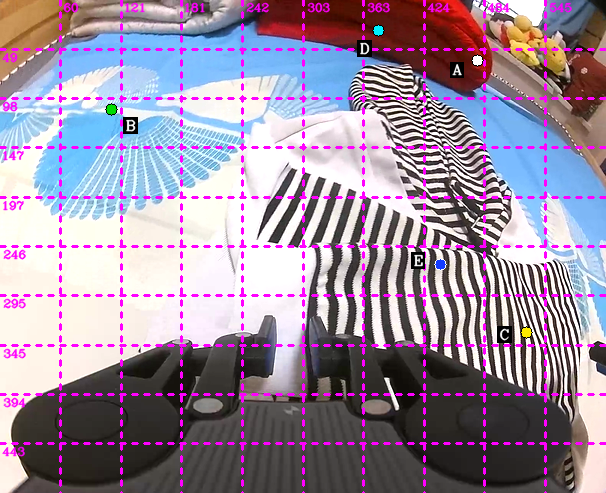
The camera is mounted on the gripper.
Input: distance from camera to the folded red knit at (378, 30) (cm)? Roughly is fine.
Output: Approx. 48 centimetres
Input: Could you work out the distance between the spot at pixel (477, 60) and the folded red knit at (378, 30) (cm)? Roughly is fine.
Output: Approx. 24 centimetres
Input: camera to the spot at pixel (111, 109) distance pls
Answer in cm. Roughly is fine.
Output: Approx. 29 centimetres
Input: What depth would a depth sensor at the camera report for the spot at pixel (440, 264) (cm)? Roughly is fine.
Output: Approx. 23 centimetres
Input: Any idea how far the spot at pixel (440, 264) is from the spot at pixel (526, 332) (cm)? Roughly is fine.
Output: Approx. 13 centimetres
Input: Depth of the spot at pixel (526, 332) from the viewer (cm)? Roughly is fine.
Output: Approx. 22 centimetres
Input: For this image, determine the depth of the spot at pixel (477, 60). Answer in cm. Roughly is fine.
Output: Approx. 46 centimetres
